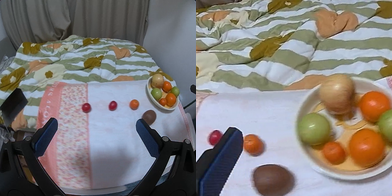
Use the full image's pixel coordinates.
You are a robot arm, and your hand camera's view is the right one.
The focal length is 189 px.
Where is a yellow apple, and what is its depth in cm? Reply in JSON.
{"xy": [337, 94], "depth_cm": 30.7}
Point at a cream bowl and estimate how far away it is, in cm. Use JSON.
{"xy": [314, 163], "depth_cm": 26.2}
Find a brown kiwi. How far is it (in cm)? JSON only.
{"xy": [273, 180], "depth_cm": 24.5}
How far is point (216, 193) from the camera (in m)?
0.07
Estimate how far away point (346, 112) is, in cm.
32.5
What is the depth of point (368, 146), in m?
0.26
